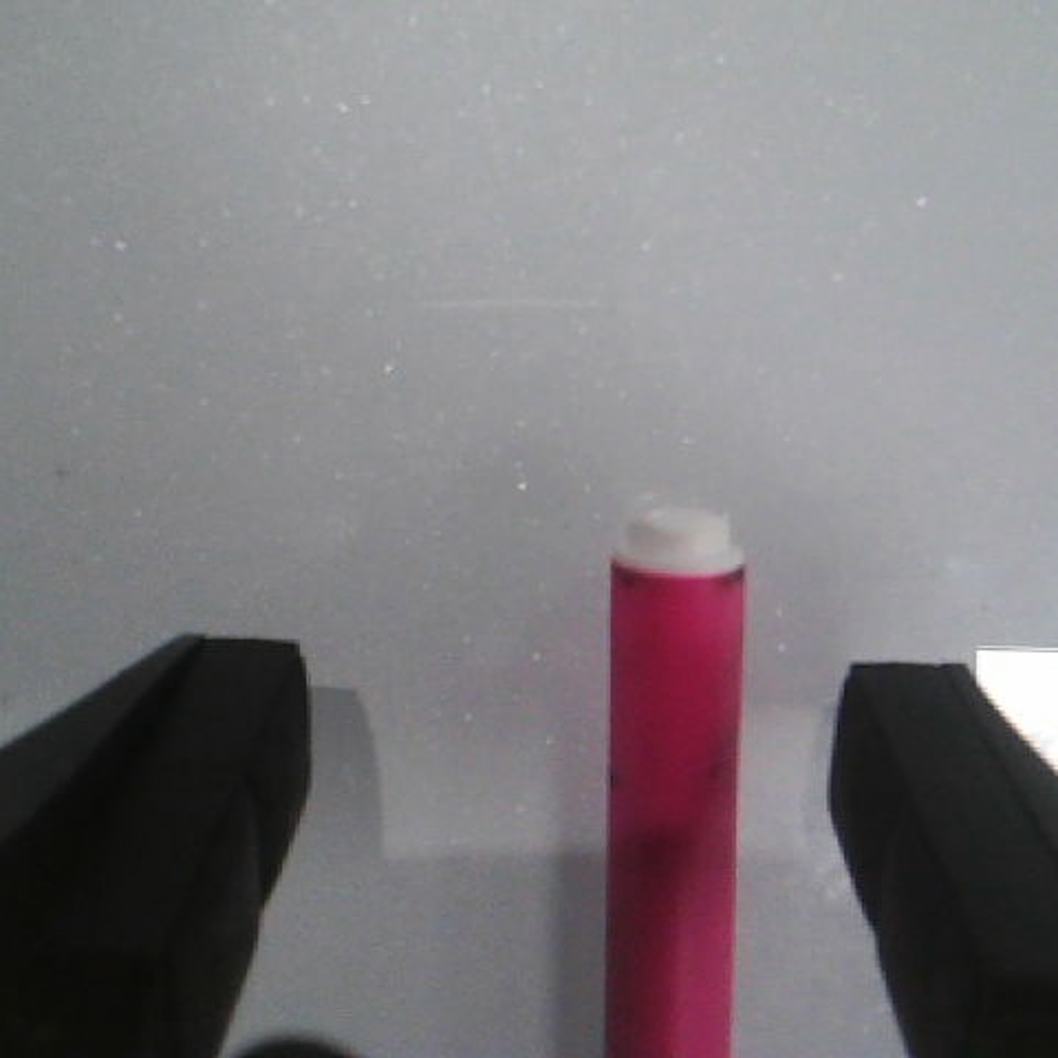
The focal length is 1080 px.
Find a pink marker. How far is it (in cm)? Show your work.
Position in the image: (677, 567)
Edge pixels: (611, 782), (734, 783)
Size in the image = sqrt((734 - 611)**2 + (783 - 782)**2) = 123 px
Real size ~ 1.5 cm
Depth = focal length * real size / size in the image = 1080 * 1.5 / 123 = 13.2 cm
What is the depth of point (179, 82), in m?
0.13
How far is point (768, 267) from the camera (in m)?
0.13
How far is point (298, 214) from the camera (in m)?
0.13
